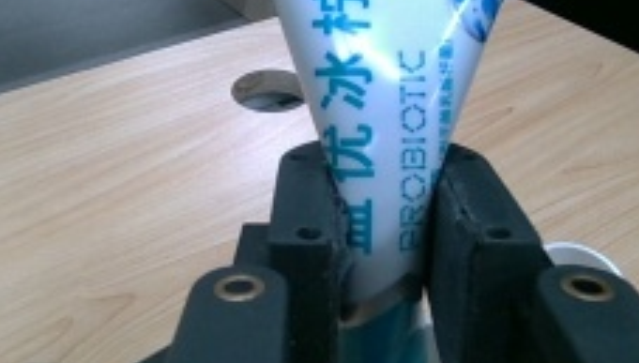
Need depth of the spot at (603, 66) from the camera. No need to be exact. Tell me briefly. In camera coordinates, the spot at (603, 66) has a depth of 42 centimetres.
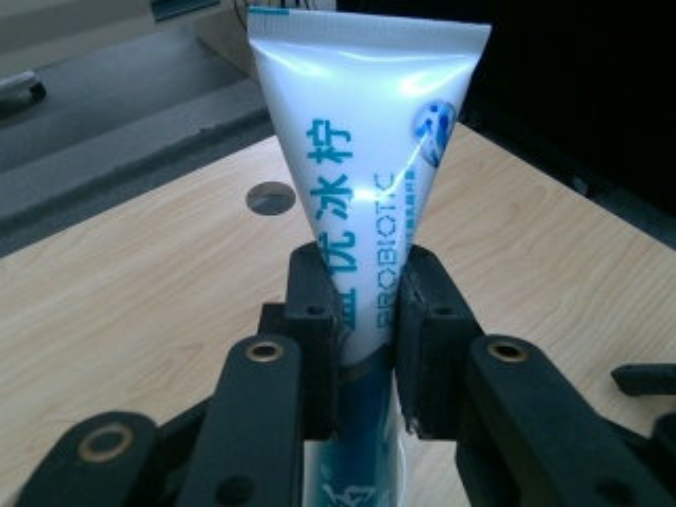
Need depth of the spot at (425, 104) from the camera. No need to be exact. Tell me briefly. In camera coordinates, the spot at (425, 104) has a depth of 8 centimetres.
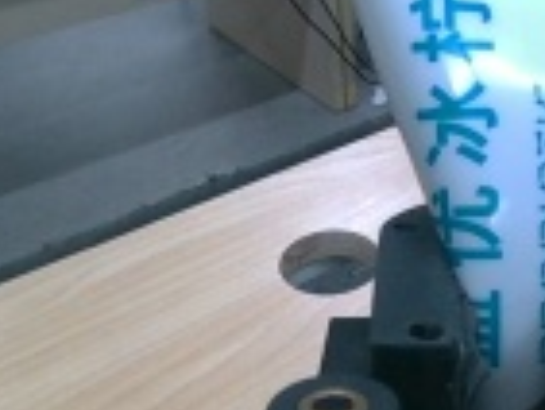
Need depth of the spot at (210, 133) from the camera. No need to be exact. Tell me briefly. In camera coordinates, the spot at (210, 133) has a depth of 172 centimetres.
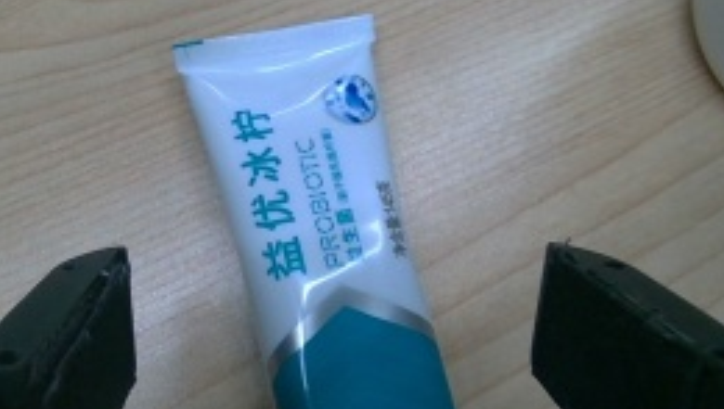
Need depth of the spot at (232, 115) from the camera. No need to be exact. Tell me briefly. In camera coordinates, the spot at (232, 115) has a depth of 13 centimetres.
